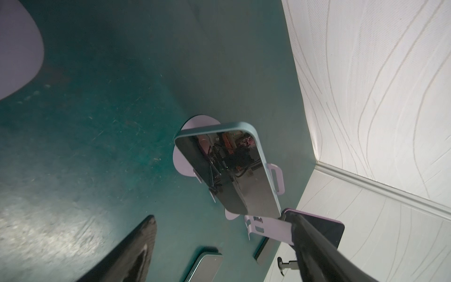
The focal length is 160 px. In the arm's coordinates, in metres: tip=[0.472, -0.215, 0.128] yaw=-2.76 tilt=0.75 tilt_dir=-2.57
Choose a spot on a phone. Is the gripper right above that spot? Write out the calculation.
Phone: pixel (221, 150)
Going straight down, the gripper lands at: (148, 155)
Error right in the image: about 0.030 m
Error up in the image: about 0.027 m
Image right, in the arm's axes = (cos(yaw), sin(yaw)) = (cos(-2.76), sin(-2.76)) = (-0.928, -0.372)
Image up, in the arm's axes = (-sin(yaw), cos(yaw)) = (0.372, -0.928)
Move = error right * image right + error up * image up = 0.030 * (-0.928, -0.372) + 0.027 * (0.372, -0.928) = (-0.018, -0.036) m
Goal = tip + move = (0.472, -0.215) + (-0.018, -0.036) = (0.454, -0.251) m
Length of the move = sqrt((-0.018)^2 + (-0.036)^2) = 0.040 m
Lined up (within 0.02 m)? 0.040 >= 0.02, so no
